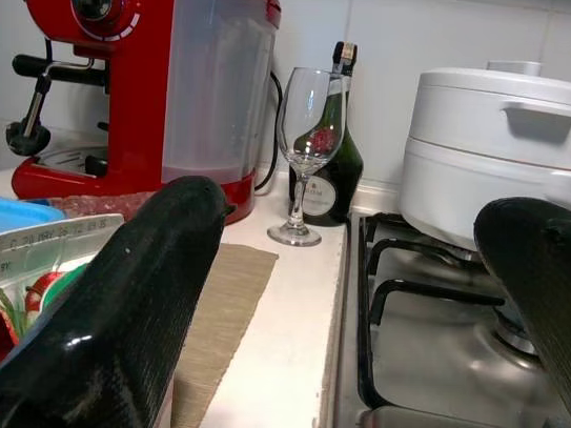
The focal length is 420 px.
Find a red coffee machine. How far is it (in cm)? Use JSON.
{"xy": [143, 81], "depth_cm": 43.8}
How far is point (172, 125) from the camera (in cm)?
44.4
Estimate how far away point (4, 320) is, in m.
0.13
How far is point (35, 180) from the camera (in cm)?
47.0
